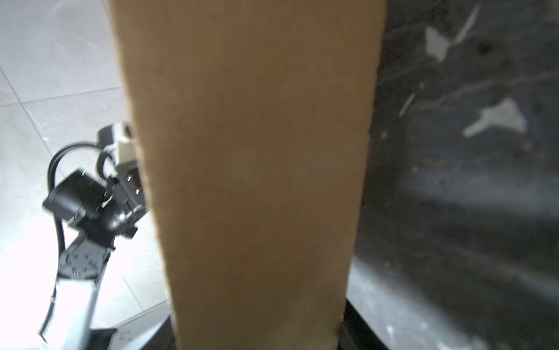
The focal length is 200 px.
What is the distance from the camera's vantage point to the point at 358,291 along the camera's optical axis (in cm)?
12.5

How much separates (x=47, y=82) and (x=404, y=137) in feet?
2.497

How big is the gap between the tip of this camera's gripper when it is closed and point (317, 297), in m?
0.039

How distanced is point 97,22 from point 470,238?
76.4 centimetres

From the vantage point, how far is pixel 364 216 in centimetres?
9.9

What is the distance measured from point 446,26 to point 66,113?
2.477ft

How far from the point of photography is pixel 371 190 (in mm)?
90

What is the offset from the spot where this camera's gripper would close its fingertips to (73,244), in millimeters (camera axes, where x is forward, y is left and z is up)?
(224, 320, -54)

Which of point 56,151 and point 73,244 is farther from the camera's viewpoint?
point 56,151

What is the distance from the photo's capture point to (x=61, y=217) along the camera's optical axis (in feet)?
1.005

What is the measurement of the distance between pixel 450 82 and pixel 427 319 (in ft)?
0.288

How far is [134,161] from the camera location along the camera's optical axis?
31.0 centimetres

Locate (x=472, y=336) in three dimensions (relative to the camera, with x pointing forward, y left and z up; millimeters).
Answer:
(68, -71, -52)

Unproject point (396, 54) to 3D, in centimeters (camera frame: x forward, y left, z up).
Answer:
(6.4, -4.2, 3.7)

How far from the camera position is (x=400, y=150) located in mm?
72

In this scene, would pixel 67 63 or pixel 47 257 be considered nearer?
pixel 67 63

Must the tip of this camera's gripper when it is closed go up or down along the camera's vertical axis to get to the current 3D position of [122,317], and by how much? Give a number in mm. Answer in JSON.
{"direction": "down", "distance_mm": 422}

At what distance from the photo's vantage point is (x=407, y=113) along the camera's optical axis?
0.217 feet

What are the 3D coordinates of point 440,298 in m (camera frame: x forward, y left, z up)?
(0.075, -0.066, -0.044)

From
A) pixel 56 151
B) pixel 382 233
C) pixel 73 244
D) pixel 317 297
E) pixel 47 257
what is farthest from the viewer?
pixel 47 257

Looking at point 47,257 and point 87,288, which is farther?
point 47,257

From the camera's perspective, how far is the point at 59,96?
503 mm

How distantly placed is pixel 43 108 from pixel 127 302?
618 millimetres

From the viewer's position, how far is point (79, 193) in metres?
0.310

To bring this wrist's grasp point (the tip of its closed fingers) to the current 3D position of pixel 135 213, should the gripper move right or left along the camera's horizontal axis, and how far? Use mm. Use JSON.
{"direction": "left", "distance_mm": 196}

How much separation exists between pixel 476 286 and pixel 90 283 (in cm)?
48.2

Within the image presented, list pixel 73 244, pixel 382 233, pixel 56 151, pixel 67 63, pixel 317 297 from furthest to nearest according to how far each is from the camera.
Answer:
pixel 56 151
pixel 67 63
pixel 73 244
pixel 382 233
pixel 317 297
